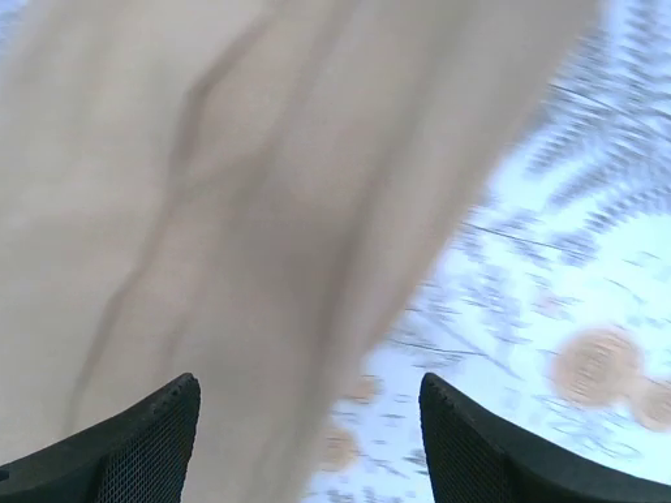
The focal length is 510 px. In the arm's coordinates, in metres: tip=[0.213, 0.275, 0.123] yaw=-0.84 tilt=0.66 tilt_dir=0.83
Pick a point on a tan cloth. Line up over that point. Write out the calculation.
Tan cloth: at (214, 189)
Going straight down, the gripper lands at: (326, 309)
Offset right in the image: about -0.055 m
Offset up in the image: about 0.059 m
Image right, in the arm's axes = (cos(yaw), sin(yaw)) = (cos(-0.84), sin(-0.84)) = (0.667, -0.745)
Image up, in the arm's axes = (-sin(yaw), cos(yaw)) = (0.745, 0.667)
Move = offset right * image right + offset up * image up = -0.055 * (0.667, -0.745) + 0.059 * (0.745, 0.667) = (0.007, 0.080) m
Goal = tip + move = (0.213, 0.275) + (0.007, 0.080) = (0.220, 0.355) m
Length of the move = sqrt(0.007^2 + 0.080^2) = 0.080 m
Lined up to begin with (within 0.02 m)? 0.080 >= 0.02, so no
